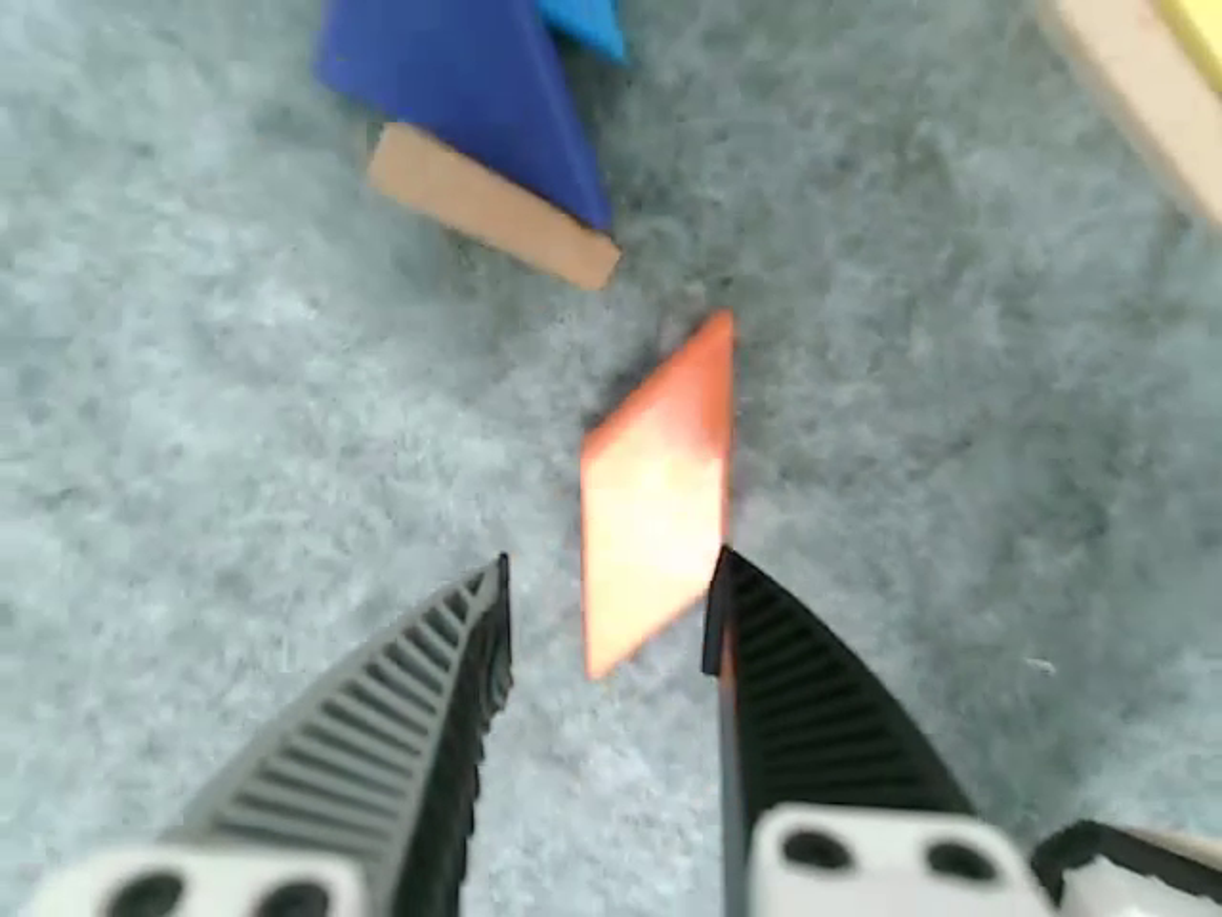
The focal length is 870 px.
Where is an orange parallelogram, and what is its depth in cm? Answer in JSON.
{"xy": [659, 493], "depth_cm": 15.1}
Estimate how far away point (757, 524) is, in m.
0.160
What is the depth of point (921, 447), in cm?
15.5
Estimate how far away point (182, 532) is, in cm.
16.4
